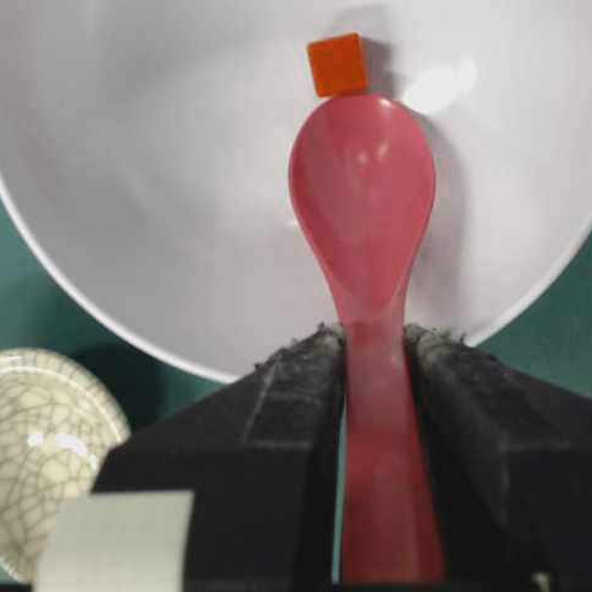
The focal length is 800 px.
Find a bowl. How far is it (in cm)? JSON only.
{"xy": [125, 185], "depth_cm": 22.0}
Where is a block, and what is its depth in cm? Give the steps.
Position in the image: (336, 64)
Edge pixels: (313, 72), (366, 61)
Size in pixels = √((366 − 313)² + (72 − 61)²) = 54 px
Actual size ≈ 1.5 cm
Depth = focal length × actual size / size in pixels = 800 × 1.5 / 54 = 22.2 cm
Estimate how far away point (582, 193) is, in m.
0.181
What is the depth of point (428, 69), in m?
0.226
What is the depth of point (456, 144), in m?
0.223
